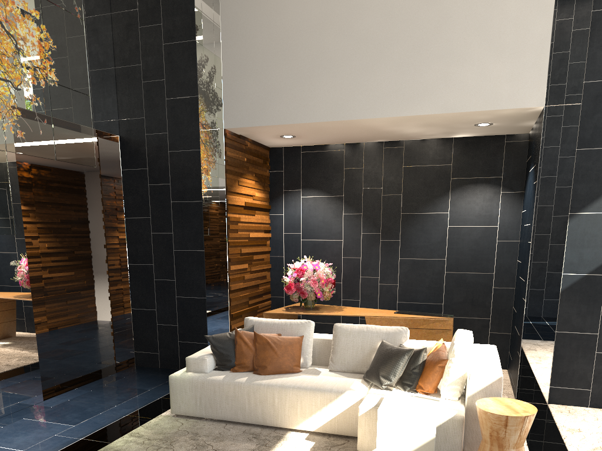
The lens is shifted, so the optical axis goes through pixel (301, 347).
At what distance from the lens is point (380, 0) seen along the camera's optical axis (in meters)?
4.82

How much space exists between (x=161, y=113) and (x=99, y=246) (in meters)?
4.60

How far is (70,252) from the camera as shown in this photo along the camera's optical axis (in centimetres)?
928

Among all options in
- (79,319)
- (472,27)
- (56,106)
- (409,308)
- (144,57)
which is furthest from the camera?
(79,319)

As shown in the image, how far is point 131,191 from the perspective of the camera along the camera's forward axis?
6.08 metres

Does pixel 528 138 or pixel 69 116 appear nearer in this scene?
pixel 69 116

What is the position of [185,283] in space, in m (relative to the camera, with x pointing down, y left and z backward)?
(-0.77, 1.39, -6.11)

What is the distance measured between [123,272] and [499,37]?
4.77 meters

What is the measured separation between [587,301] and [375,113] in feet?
9.00

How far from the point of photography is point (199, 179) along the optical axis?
227 inches

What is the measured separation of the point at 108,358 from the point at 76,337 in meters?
1.76

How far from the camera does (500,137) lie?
588 cm

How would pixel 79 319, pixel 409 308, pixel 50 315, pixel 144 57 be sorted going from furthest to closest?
pixel 79 319 → pixel 50 315 → pixel 409 308 → pixel 144 57

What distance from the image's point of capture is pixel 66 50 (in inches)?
156

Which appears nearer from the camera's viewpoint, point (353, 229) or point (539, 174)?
point (539, 174)

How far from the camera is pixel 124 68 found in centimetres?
578

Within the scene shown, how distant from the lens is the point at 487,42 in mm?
4617

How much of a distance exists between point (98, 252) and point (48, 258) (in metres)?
1.09

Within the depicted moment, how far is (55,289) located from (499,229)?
24.1ft

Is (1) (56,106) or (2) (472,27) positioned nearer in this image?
(1) (56,106)

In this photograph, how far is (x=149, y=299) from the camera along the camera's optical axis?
6312 mm

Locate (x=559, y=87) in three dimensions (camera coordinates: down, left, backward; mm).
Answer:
(-2318, -2306, -4514)

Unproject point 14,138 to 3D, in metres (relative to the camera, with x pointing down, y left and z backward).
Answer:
(-1.47, 2.02, -3.57)
